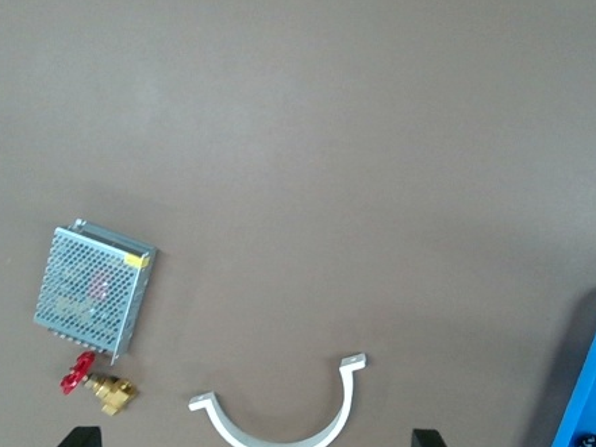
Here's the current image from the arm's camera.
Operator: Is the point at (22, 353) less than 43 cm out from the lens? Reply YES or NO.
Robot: NO
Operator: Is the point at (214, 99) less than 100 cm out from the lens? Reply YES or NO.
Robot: YES
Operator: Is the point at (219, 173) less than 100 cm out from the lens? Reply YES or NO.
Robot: YES
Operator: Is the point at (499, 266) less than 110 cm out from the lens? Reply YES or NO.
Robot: YES
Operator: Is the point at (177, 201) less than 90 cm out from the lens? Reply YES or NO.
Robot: YES
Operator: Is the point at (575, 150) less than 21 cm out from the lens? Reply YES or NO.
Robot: NO
